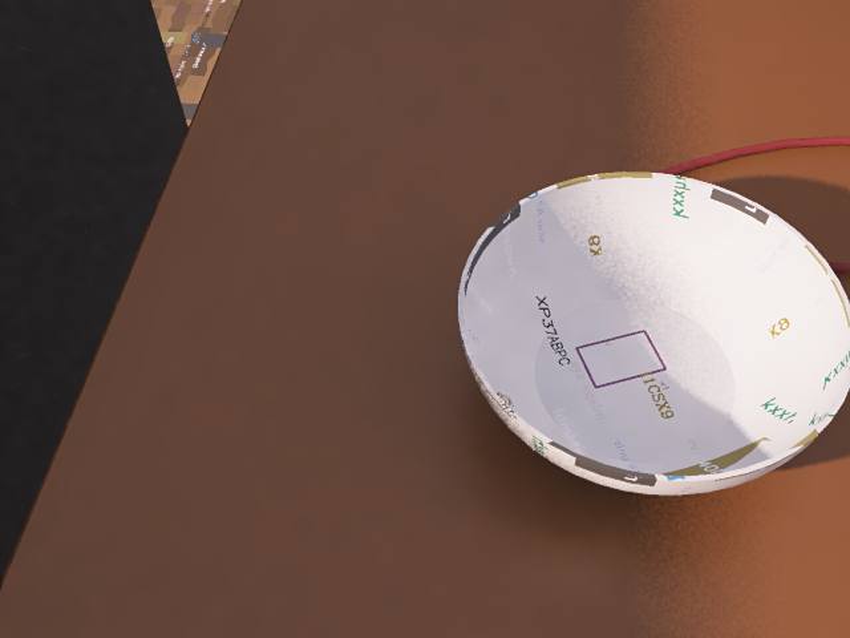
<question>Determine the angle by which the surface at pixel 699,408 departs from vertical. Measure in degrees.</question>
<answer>90 deg</answer>
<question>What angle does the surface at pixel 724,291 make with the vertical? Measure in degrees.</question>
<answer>46 deg</answer>
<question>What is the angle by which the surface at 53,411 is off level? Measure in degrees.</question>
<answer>90 deg</answer>
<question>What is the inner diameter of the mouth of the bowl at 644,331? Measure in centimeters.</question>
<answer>11.3 cm</answer>
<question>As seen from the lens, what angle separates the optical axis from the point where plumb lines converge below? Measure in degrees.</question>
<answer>38 deg</answer>
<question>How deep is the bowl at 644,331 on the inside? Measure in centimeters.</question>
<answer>3.6 cm</answer>
